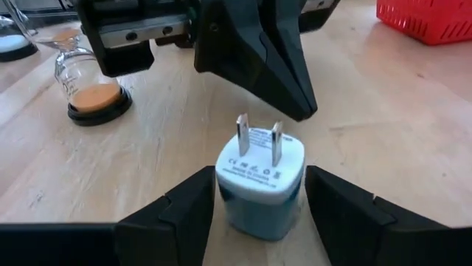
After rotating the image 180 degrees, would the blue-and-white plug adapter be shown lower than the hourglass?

no

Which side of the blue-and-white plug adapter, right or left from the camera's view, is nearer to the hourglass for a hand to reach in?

left

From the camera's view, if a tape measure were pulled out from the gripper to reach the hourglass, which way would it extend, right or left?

left

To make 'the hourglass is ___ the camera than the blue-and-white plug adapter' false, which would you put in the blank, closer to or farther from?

closer to

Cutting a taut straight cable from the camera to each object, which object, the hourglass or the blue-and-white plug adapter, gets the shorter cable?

the blue-and-white plug adapter

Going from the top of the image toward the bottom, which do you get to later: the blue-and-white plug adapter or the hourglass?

the blue-and-white plug adapter

